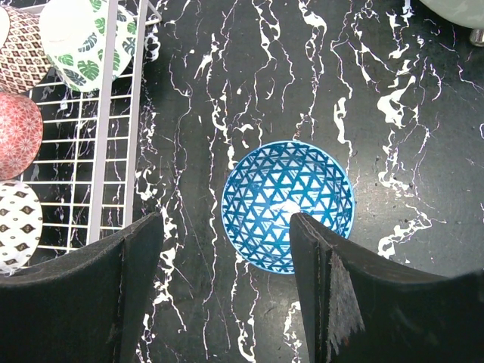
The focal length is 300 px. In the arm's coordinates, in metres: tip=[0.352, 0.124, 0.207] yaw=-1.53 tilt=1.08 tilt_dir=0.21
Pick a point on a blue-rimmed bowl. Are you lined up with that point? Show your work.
Blue-rimmed bowl: pixel (286, 178)
Going straight down, the gripper lands at: (278, 226)
Gap right in the image: about 0.009 m
Gap up in the image: about 0.049 m
Image right, in the arm's axes = (cos(yaw), sin(yaw)) = (cos(-1.53), sin(-1.53)) = (0.041, -0.999)
Image up, in the arm's axes = (-sin(yaw), cos(yaw)) = (0.999, 0.041)
Move = gap right * image right + gap up * image up = 0.009 * (0.041, -0.999) + 0.049 * (0.999, 0.041) = (0.049, -0.007) m
Goal = tip + move = (0.352, 0.124) + (0.049, -0.007) = (0.401, 0.117) m
Length of the move = sqrt(0.049^2 + (-0.007)^2) = 0.049 m
Lined up (within 0.02 m)? 0.049 >= 0.02, so no
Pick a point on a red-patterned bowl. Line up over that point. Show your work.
Red-patterned bowl: pixel (20, 117)
Going straight down, the gripper lands at: (278, 226)
Gap right in the image: about -0.304 m
Gap up in the image: about 0.133 m
Image right, in the arm's axes = (cos(yaw), sin(yaw)) = (cos(-1.53), sin(-1.53)) = (0.041, -0.999)
Image up, in the arm's axes = (-sin(yaw), cos(yaw)) = (0.999, 0.041)
Move = gap right * image right + gap up * image up = -0.304 * (0.041, -0.999) + 0.133 * (0.999, 0.041) = (0.120, 0.309) m
Goal = tip + move = (0.352, 0.124) + (0.120, 0.309) = (0.472, 0.433) m
Length of the move = sqrt(0.120^2 + 0.309^2) = 0.331 m
Lined up already (within 0.02 m)? 0.331 >= 0.02, so no
